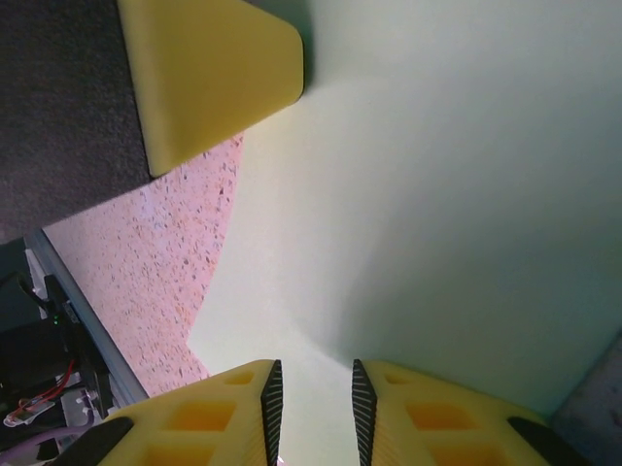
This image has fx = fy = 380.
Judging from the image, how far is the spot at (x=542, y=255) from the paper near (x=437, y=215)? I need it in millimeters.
I'd say 18 mm.
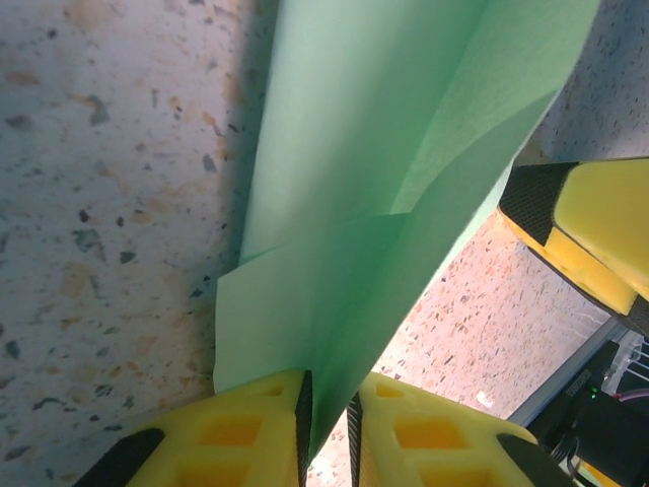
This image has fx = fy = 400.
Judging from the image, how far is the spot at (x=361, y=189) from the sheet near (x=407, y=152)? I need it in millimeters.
I'd say 14 mm.
